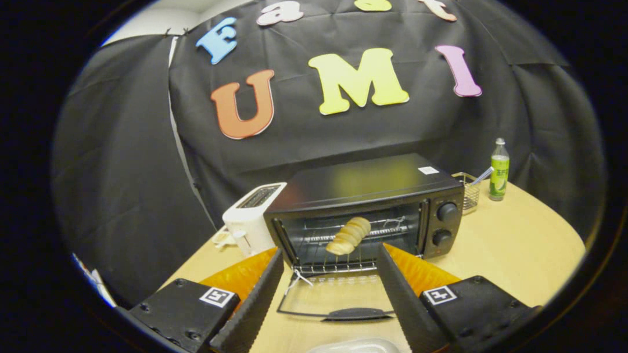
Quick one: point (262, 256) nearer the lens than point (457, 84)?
yep
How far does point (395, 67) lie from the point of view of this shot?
57.5 centimeters
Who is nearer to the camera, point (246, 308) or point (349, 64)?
point (246, 308)
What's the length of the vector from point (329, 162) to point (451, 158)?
48.2 centimeters
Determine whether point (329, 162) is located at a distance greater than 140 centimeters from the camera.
nope
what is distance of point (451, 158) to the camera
59.6 centimeters
